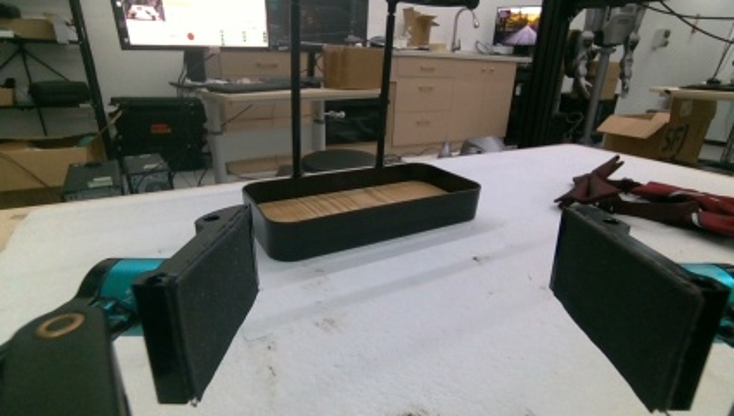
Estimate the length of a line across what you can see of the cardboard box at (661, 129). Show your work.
True size ≈ 57.1 cm
Edge pixels: (601, 125), (705, 133)
Size in pixels = √((705 − 601)² + (133 − 125)²) = 104 px
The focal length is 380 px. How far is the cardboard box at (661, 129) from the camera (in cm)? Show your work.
Depth = focal length × true size / size in pixels = 380 × 57.1 / 104 = 208.6 cm
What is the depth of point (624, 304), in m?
0.07
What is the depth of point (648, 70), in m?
3.83
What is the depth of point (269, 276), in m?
0.25
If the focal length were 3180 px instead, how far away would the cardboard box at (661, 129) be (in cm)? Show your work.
Depth = focal length × true size / size in pixels = 3180 × 57.1 / 104 = 1745.9 cm
